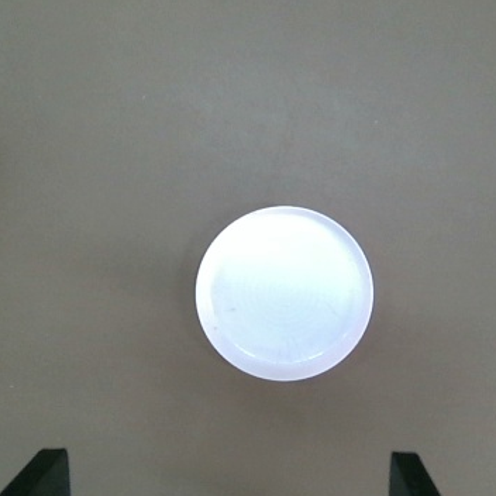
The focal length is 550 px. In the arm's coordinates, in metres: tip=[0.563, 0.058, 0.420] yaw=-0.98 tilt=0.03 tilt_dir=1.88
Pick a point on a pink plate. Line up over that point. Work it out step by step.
Pink plate: pixel (282, 290)
Where the gripper would land: (267, 280)
Gap right in the picture ≈ 0.016 m
Gap up in the picture ≈ -0.012 m
Picture right, in the arm's axes = (cos(yaw), sin(yaw)) = (cos(-0.98), sin(-0.98)) = (0.557, -0.830)
Picture up, in the arm's axes = (-sin(yaw), cos(yaw)) = (0.830, 0.557)
Move = gap right × picture right + gap up × picture up = 0.016 × (0.557, -0.830) + (-0.012) × (0.830, 0.557) = (-0.001, -0.020) m
Goal = tip + move = (0.563, 0.058) + (-0.001, -0.020) = (0.562, 0.038) m
Distance to move = √((-0.001)² + (-0.020)²) = 0.02002 m
Lined up before moving (within 0.02 m)? 0.02002 ≥ 0.02, so no
